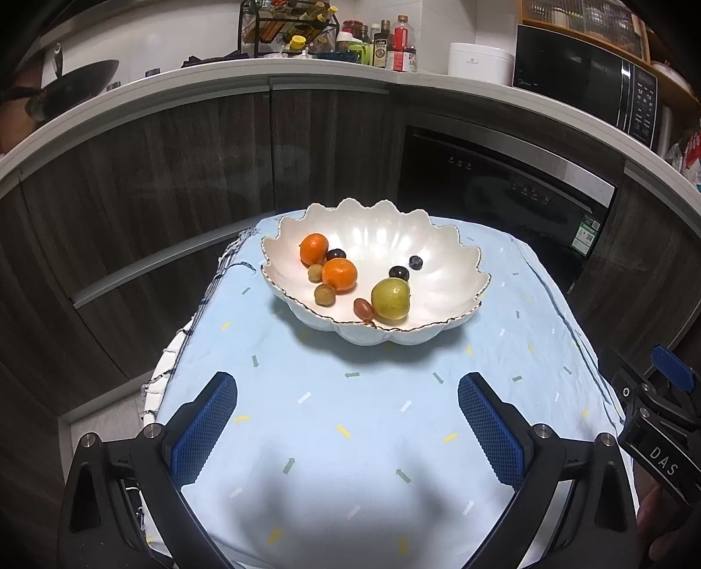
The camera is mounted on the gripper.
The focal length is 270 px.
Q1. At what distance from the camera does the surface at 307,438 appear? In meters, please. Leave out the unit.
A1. 0.210

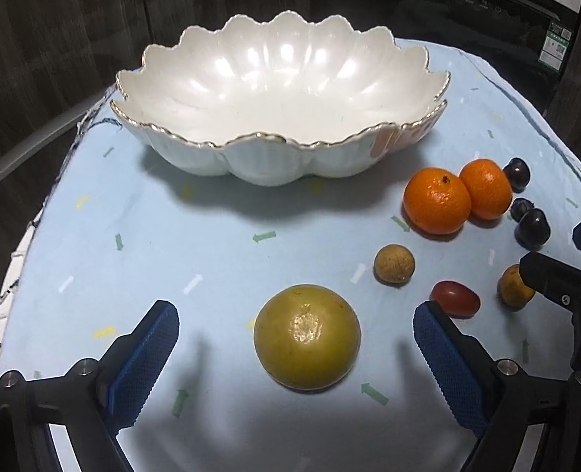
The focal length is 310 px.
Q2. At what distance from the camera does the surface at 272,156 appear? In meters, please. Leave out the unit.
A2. 0.152

